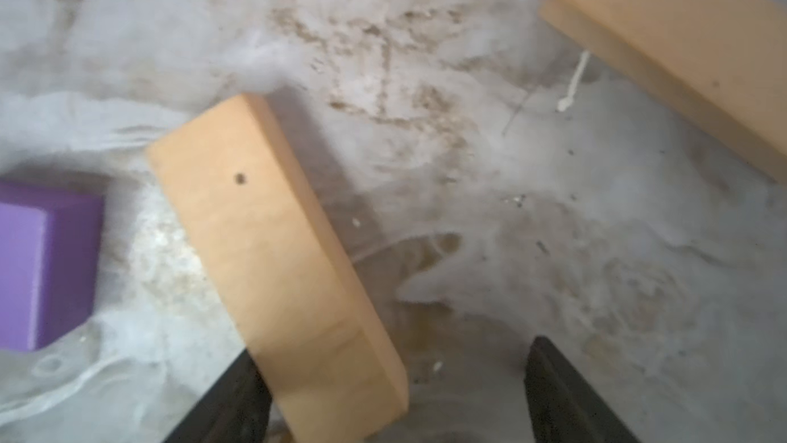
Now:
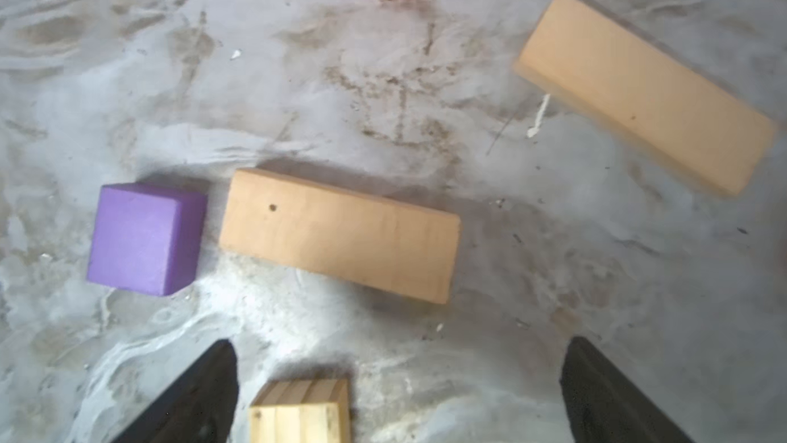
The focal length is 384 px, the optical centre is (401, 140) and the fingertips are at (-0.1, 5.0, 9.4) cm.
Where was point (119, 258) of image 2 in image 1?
out of view
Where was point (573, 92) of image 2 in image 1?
[636, 47]
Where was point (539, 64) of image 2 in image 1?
[590, 6]
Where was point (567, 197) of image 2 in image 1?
[608, 192]
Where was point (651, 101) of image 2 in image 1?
[741, 61]
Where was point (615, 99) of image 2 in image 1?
[692, 58]
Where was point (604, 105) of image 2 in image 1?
[676, 66]
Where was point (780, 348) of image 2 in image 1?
out of view
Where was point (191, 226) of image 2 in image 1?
[79, 242]
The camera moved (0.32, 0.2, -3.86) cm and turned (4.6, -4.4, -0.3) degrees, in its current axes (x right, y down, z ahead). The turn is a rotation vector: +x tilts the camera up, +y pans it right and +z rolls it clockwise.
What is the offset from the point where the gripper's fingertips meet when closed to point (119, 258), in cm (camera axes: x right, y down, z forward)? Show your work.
Match in image 1: out of view, so can't triangulate
Depth by eye: about 12.4 cm
Right of the camera: about -9.1 cm
Down from the camera: about 3.6 cm
From the fingertips = (right, down, depth) - fingertips = (-9.1, 3.6, 12.4) - (-0.1, 5.0, 9.4) = (-9.0, -1.4, 3.0) cm
Would the fingertips close on that exact spot? no
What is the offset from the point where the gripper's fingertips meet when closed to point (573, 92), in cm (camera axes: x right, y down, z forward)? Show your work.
Match in image 1: (636, 47)
Lens distortion: small
Without the rotation = (636, 47) rotated by (-4.6, 4.4, 0.3) degrees = (675, 76)
Shift in x = 675 - 573 = 102 px
Pixels from centre = 675 - 401 = 274 px
Depth = (focal length * move right - pixels from centre * move ahead) / shift = (384 * 0.32 - 274 * (-3.86)) / 102 = (122.88 - (-1057.64)) / 102 = 1180.52 / 102 = 11.6 cm
Right of the camera = (x - centre x) * depth / focal length = (573 - 401) * 11.6 / 384 = 5.2 cm
Down from the camera = (y - centre y) * depth / focal length = (92 - 140) * 11.6 / 384 = -1.4 cm
From the fingertips = (right, down, depth) - fingertips = (5.2, -1.4, 11.6) - (-0.1, 5.0, 9.4) = (5.3, -6.4, 2.2) cm
Would the fingertips close on that exact spot? no
